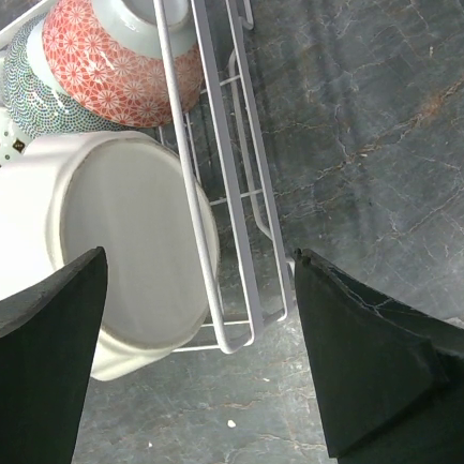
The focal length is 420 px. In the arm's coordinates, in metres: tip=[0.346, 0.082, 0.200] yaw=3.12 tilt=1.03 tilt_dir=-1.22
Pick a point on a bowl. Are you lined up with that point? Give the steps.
Bowl: at (101, 38)
Spot straight below the gripper: (333, 245)
Offset right in the picture ≈ -0.096 m
Offset up in the picture ≈ 0.123 m
Picture right, in the arm's axes = (cos(yaw), sin(yaw)) = (cos(3.12), sin(3.12)) = (-1.000, 0.022)
Picture up, in the arm's axes = (-sin(yaw), cos(yaw)) = (-0.022, -1.000)
Move = offset right × picture right + offset up × picture up = -0.096 × (-1.000, 0.022) + 0.123 × (-0.022, -1.000) = (0.093, -0.125) m
Target = tip + move = (0.346, 0.082) + (0.093, -0.125) = (0.439, -0.043) m
Distance to move = √(0.093² + (-0.125)²) = 0.156 m
Lined up (within 0.02 m)? 0.156 ≥ 0.02, so no
